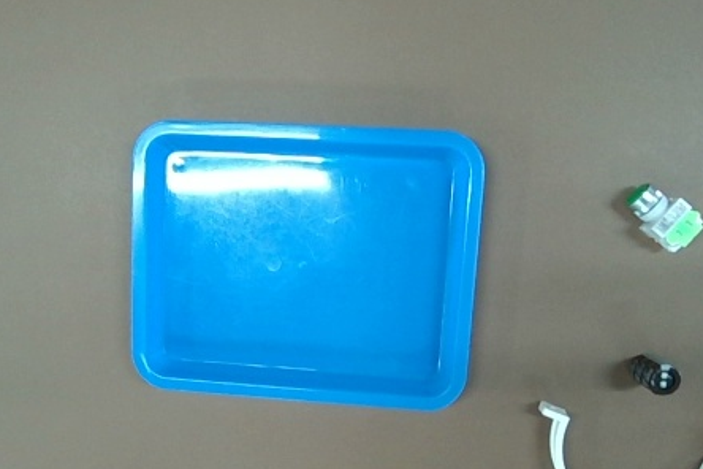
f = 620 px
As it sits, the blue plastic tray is 2.9 cm tall.
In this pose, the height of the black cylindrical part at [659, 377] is 5.1 cm.
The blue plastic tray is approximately 33.1 cm in width.
